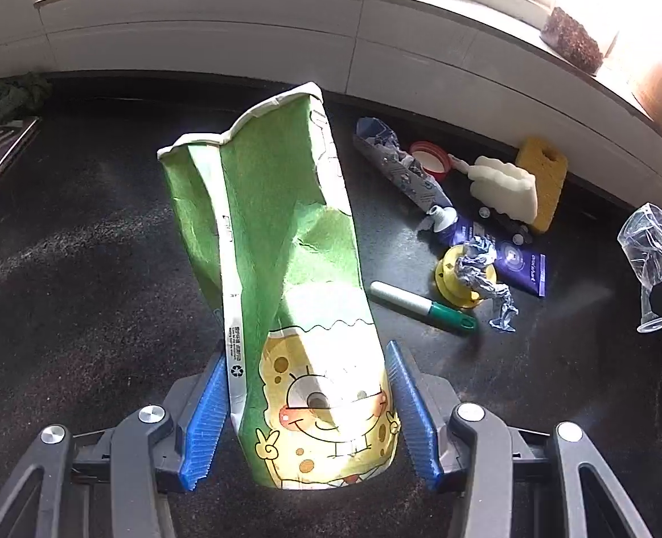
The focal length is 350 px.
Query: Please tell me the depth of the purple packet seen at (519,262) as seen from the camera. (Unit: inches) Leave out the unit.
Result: 12.8
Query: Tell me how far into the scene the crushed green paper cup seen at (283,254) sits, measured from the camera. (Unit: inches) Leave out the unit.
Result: 4.3
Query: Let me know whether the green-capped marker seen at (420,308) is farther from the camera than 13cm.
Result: yes
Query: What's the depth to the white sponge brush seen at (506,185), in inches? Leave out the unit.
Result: 11.8
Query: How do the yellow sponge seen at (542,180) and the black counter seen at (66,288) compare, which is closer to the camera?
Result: black counter
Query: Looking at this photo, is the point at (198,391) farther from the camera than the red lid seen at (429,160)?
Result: no
